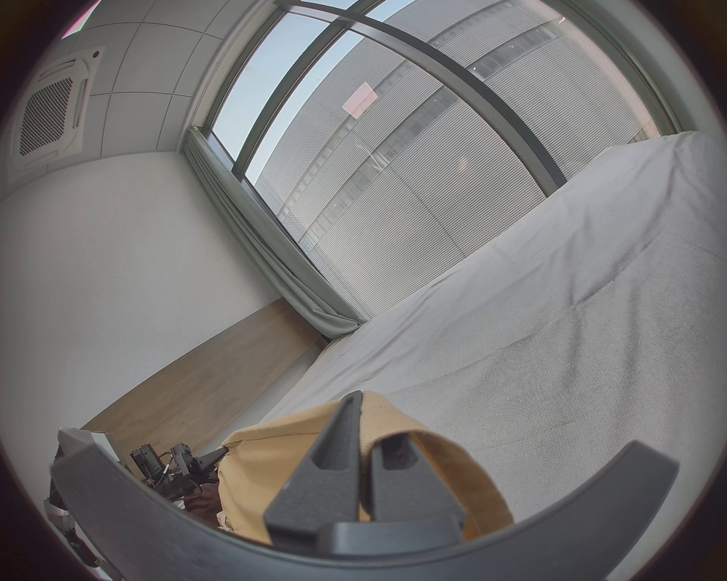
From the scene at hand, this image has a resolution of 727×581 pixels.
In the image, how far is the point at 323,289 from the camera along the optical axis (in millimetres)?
1211

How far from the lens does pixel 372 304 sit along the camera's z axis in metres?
1.251

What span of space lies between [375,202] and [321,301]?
0.672 meters

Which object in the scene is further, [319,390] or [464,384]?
[319,390]

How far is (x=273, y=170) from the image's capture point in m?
1.241

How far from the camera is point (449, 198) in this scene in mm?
872

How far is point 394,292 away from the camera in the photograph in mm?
1162

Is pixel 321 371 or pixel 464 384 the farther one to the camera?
pixel 321 371

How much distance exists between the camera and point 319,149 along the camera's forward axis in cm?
106.0

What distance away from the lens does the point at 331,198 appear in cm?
114.3

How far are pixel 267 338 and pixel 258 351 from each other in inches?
4.11

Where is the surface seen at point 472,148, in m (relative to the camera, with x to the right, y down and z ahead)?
(0.533, -0.687, 0.742)

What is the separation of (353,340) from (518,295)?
789 millimetres

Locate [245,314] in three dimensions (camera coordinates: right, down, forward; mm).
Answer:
(-730, 149, 1109)

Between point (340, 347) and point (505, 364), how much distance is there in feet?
2.902

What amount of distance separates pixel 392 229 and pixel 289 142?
975 millimetres

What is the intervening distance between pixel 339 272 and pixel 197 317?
905 mm

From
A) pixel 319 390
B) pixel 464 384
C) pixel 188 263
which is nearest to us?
pixel 464 384

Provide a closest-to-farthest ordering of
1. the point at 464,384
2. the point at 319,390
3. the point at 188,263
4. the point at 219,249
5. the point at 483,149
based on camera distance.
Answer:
the point at 464,384 < the point at 319,390 < the point at 483,149 < the point at 188,263 < the point at 219,249

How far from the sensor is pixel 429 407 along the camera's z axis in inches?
10.27

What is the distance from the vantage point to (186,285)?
91.9 cm

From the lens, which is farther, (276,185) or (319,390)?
(276,185)

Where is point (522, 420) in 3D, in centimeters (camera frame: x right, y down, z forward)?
(16.3, 13.2, 14.1)
